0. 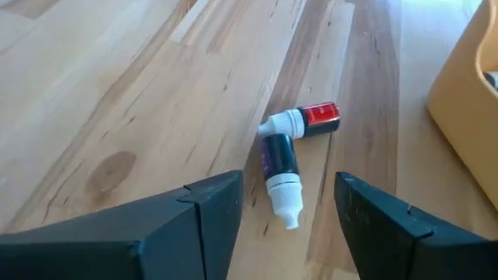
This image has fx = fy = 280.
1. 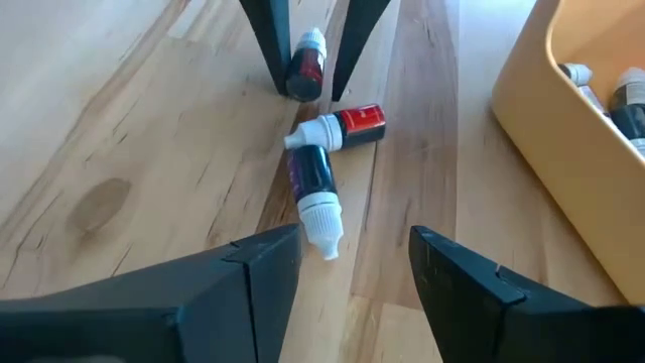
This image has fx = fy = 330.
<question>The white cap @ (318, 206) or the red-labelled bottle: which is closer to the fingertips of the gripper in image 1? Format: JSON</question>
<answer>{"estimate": "white cap"}</answer>
